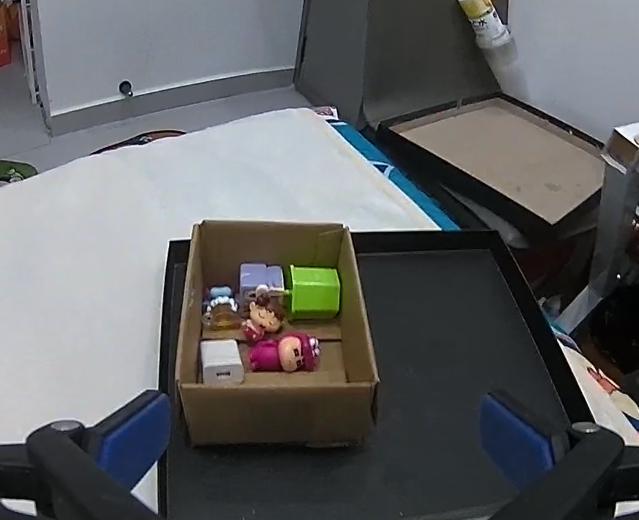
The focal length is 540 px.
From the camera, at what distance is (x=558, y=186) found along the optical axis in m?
0.849

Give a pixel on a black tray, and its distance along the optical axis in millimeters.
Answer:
(448, 366), 535 millimeters

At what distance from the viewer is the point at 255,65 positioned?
181.4cm

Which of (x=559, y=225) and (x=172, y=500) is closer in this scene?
(x=172, y=500)

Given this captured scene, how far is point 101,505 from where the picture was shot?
6.7 centimetres

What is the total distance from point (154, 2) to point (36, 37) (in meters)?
0.380

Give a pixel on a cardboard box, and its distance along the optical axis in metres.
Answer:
(277, 413), 0.394 metres

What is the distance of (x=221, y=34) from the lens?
1.663 m

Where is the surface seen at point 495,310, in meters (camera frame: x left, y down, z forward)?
(-0.205, 0.059, 0.598)

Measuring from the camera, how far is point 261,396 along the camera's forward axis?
1.251 ft

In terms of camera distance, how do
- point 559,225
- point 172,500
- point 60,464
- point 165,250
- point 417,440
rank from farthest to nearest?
point 559,225 → point 165,250 → point 417,440 → point 172,500 → point 60,464

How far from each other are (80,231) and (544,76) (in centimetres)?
96.5

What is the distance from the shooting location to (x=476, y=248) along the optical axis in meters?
0.670

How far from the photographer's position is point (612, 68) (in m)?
0.899

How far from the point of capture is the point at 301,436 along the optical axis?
0.419 metres

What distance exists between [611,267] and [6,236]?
877mm

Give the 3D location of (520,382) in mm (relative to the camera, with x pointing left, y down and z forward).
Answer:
(-212, 129, 527)

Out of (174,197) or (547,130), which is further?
(547,130)

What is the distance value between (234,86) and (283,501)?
5.414 ft
